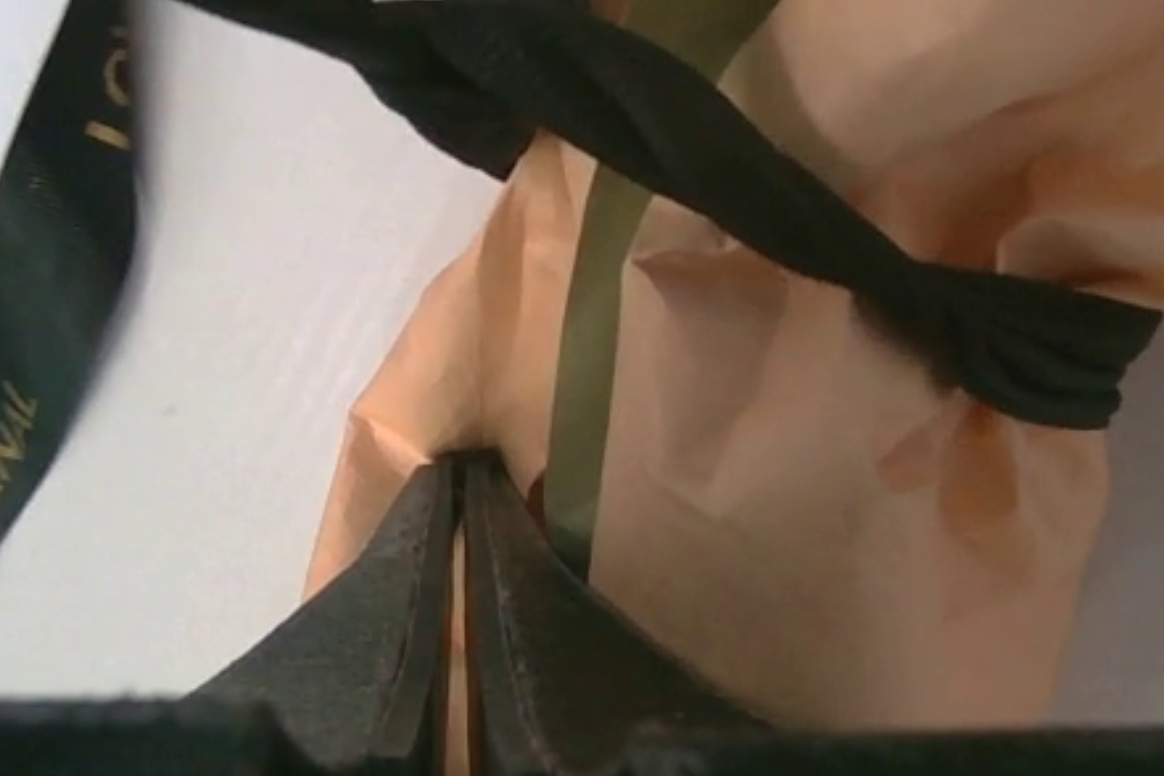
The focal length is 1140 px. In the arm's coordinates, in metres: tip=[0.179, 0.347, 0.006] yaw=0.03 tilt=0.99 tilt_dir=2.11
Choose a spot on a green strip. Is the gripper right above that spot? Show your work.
Green strip: pixel (597, 294)
Going straight down, the gripper lands at: (477, 483)
Error right in the picture: about 0.034 m
Error up in the picture: about 0.026 m
Picture right, in the arm's axes = (cos(yaw), sin(yaw)) = (cos(0.03), sin(0.03)) = (1.000, 0.030)
Picture up, in the arm's axes = (-sin(yaw), cos(yaw)) = (-0.030, 1.000)
Move = error right * picture right + error up * picture up = 0.034 * (1.000, 0.030) + 0.026 * (-0.030, 1.000) = (0.033, 0.027) m
Target = tip + move = (0.179, 0.347) + (0.033, 0.027) = (0.212, 0.374) m
Distance to move = sqrt(0.033^2 + 0.027^2) = 0.043 m
Lined up (within 0.02 m)? 0.043 >= 0.02, so no
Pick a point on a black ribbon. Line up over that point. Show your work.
Black ribbon: pixel (484, 64)
Going straight down, the gripper lands at: (477, 483)
Error right in the picture: about 0.039 m
Error up in the picture: about 0.044 m
Picture right, in the arm's axes = (cos(yaw), sin(yaw)) = (cos(0.03), sin(0.03)) = (1.000, 0.030)
Picture up, in the arm's axes = (-sin(yaw), cos(yaw)) = (-0.030, 1.000)
Move = error right * picture right + error up * picture up = 0.039 * (1.000, 0.030) + 0.044 * (-0.030, 1.000) = (0.038, 0.045) m
Target = tip + move = (0.179, 0.347) + (0.038, 0.045) = (0.217, 0.392) m
Distance to move = sqrt(0.038^2 + 0.045^2) = 0.059 m
Lined up before moving (within 0.02 m)? 0.059 >= 0.02, so no
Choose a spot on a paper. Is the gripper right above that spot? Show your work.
Paper: pixel (769, 492)
Going straight down, the gripper lands at: (477, 483)
Error right in the picture: about 0.050 m
Error up in the picture: about 0.008 m
Picture right, in the arm's axes = (cos(yaw), sin(yaw)) = (cos(0.03), sin(0.03)) = (1.000, 0.030)
Picture up, in the arm's axes = (-sin(yaw), cos(yaw)) = (-0.030, 1.000)
Move = error right * picture right + error up * picture up = 0.050 * (1.000, 0.030) + 0.008 * (-0.030, 1.000) = (0.050, 0.009) m
Target = tip + move = (0.179, 0.347) + (0.050, 0.009) = (0.229, 0.356) m
Distance to move = sqrt(0.050^2 + 0.009^2) = 0.051 m
Lined up (within 0.02 m)? 0.051 >= 0.02, so no
